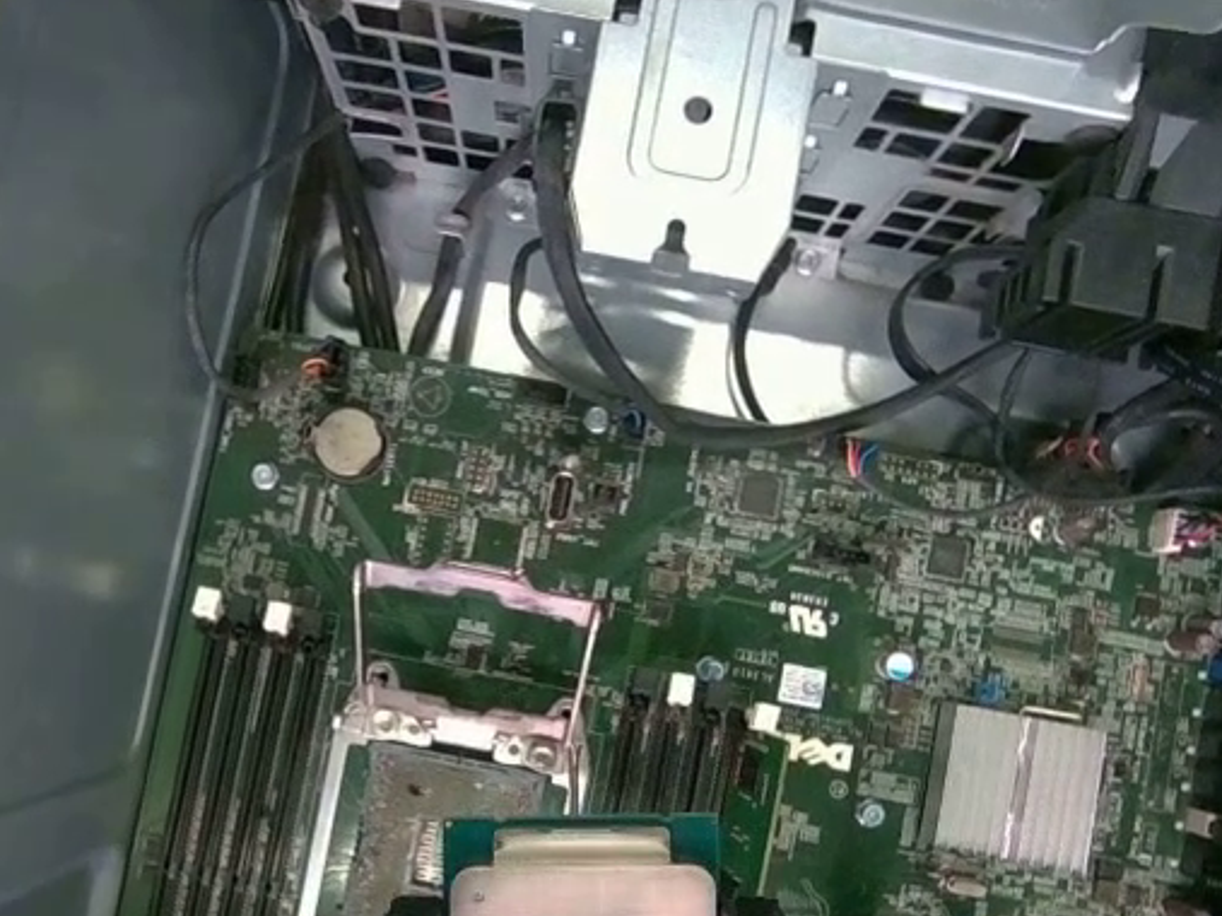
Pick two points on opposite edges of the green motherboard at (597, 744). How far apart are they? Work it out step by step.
Real span ≈ 30.1 cm
Edge pixels: (167, 675), (1181, 839)
Span in pixels = √((1181 − 167)² + (839 − 675)²) = 1027 px
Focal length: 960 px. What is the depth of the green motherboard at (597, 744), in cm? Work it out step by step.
Distance = focal length × real span ÷ span in pixels = 960 × 30.1 ÷ 1027 = 28.1 cm
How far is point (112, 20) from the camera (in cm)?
18.9
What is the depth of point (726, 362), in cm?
29.9
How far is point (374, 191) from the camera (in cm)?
31.0
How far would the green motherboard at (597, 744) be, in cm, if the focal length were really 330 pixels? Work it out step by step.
Distance = focal length × real span ÷ span in pixels = 330 × 30.1 ÷ 1027 = 9.7 cm
